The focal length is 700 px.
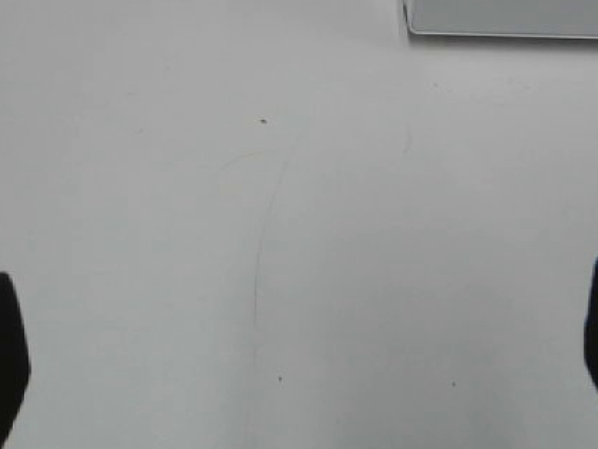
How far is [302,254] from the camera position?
419 millimetres

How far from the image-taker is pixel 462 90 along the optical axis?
49.6 cm

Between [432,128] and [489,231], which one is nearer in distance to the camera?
[489,231]

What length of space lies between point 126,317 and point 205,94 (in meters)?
0.176

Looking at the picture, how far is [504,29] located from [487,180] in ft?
0.430

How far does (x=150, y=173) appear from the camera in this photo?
0.457 m

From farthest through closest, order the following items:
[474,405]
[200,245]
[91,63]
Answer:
[91,63] → [200,245] → [474,405]

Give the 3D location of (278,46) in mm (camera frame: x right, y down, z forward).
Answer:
(-16, -136, 526)

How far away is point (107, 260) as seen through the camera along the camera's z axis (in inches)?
16.51

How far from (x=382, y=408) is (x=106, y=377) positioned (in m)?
0.144

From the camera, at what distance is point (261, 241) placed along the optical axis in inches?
16.72

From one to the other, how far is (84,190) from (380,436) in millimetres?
234

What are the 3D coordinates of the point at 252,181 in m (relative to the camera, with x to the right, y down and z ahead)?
(-0.030, -0.027, 0.451)

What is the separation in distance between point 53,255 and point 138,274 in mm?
54

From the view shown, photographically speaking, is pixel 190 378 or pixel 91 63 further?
pixel 91 63

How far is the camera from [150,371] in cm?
38.0

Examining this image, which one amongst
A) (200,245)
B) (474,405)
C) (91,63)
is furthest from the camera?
(91,63)

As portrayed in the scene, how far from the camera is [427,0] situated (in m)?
0.482

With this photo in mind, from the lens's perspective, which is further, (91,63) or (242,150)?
(91,63)

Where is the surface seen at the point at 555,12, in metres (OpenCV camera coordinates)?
(0.183, -0.151, 0.489)

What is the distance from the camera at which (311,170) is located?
456 mm

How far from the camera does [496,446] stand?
356 mm

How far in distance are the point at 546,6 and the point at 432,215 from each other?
0.601 ft
